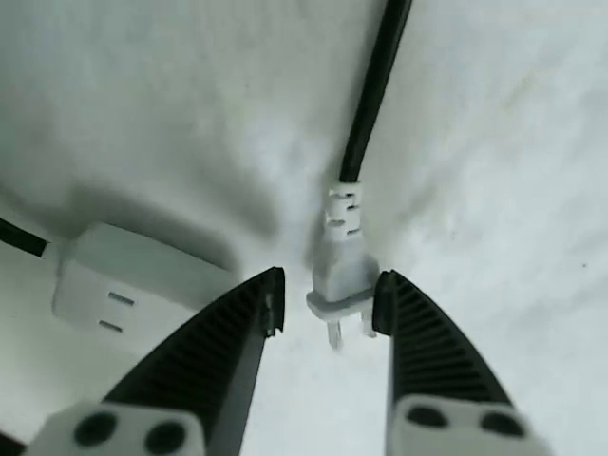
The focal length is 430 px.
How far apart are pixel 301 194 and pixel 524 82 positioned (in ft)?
0.208

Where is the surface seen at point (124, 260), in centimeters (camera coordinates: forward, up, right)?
(12.9, -1.2, -5.2)

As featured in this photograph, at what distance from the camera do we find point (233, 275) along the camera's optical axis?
14.1cm

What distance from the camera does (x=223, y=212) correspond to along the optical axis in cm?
13.2

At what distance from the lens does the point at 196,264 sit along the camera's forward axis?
136 millimetres

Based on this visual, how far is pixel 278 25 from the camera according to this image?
0.103 meters

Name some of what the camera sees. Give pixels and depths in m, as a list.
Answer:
- two-prong plug (341, 271): 0.125 m
- outlet socket (119, 286): 0.127 m

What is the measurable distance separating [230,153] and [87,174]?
1.75 inches

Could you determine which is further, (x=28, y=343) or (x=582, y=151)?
(x=28, y=343)

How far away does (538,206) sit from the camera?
0.121 m

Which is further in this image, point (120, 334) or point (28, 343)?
point (28, 343)

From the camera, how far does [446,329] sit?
0.331 feet

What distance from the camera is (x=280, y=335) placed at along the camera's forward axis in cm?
15.8

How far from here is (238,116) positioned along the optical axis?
0.381ft

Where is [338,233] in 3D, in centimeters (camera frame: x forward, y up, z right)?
(12.3, -0.3, 1.1)

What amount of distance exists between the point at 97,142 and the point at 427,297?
0.101 m

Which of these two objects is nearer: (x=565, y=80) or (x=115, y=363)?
(x=565, y=80)

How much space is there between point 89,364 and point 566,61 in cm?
19.2
